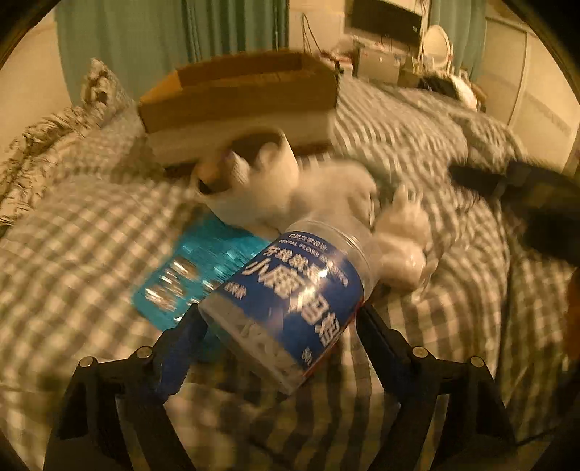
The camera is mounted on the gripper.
| farther object (the box at column 206, row 103 | the bed cover at column 93, row 215) | box |
| camera depth of the blue label at column 301, row 288 (inches) | 3.2 |
| the blue label at column 301, row 288 width (inches) | 1.9 |
